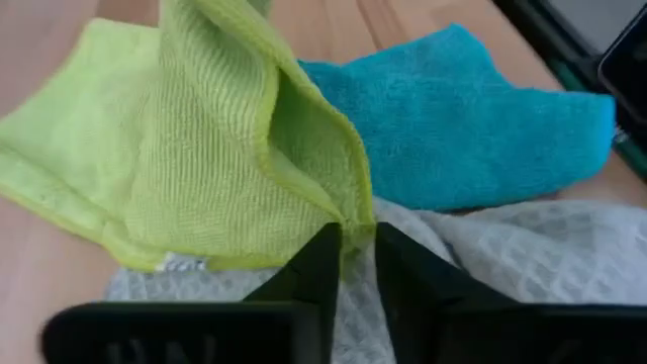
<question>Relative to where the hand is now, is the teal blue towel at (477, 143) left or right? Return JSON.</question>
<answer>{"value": "right"}</answer>
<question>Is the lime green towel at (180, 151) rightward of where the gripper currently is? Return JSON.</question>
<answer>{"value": false}</answer>
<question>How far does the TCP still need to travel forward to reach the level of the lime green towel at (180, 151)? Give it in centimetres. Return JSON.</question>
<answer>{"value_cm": 2.2}</answer>
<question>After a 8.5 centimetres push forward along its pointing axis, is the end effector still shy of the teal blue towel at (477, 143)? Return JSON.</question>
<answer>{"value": false}</answer>
